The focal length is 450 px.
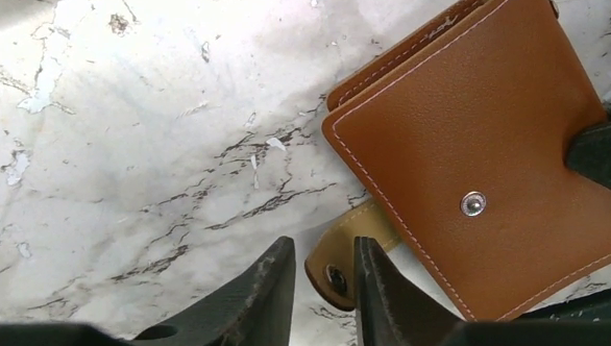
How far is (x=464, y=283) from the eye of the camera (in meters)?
0.155

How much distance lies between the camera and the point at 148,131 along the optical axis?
150 mm

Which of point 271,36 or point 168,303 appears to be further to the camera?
point 168,303

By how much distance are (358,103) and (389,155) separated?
0.062 ft

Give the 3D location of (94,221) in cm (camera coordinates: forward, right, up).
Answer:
(16.0, -7.2, -1.7)

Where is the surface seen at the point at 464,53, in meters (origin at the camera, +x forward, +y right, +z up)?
(0.128, 0.046, 0.035)

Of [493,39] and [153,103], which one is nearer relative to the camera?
[493,39]

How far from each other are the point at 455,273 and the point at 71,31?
144 mm

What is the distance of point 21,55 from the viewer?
0.464 feet

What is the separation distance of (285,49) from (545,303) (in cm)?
14.7

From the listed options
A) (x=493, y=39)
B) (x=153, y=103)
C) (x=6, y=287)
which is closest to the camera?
(x=493, y=39)

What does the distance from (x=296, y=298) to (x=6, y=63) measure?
0.398 feet

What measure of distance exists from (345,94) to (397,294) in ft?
0.234

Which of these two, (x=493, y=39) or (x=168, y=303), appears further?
(x=168, y=303)

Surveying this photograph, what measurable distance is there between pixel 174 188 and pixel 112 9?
0.057m

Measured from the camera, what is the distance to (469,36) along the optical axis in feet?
0.415

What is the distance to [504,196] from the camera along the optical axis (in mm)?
144

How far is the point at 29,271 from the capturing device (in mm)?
166

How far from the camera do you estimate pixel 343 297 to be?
0.156 meters

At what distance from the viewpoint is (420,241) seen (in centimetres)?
14.9

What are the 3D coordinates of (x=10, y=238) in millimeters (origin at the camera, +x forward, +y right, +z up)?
(162, -100, -22)

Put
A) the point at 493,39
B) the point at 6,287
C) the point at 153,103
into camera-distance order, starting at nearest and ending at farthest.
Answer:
the point at 493,39
the point at 153,103
the point at 6,287

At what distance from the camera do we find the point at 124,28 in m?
0.140
